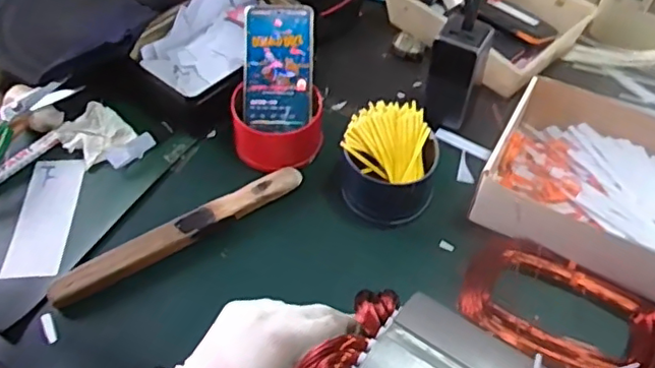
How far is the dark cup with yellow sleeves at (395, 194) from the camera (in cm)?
65.3
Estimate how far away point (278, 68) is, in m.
0.682
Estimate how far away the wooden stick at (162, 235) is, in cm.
63.1
